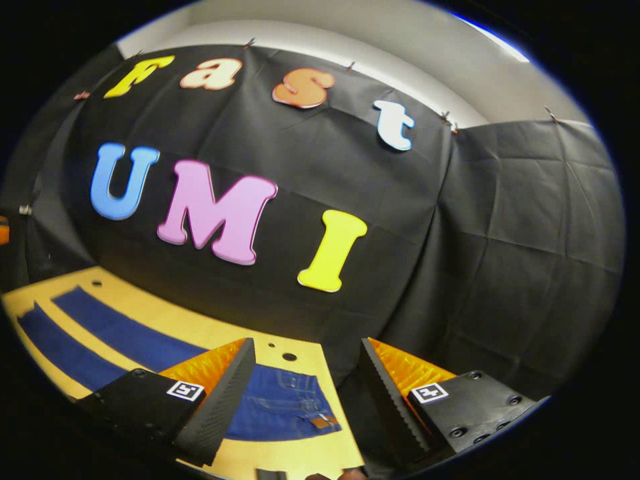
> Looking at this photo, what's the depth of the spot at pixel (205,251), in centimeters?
59.5
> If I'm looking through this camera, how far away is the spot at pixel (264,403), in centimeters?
34.5
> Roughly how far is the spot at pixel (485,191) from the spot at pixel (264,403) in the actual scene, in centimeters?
115.0
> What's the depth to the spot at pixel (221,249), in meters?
0.598
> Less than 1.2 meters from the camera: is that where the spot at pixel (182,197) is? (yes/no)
yes
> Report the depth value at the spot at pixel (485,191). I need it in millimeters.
704
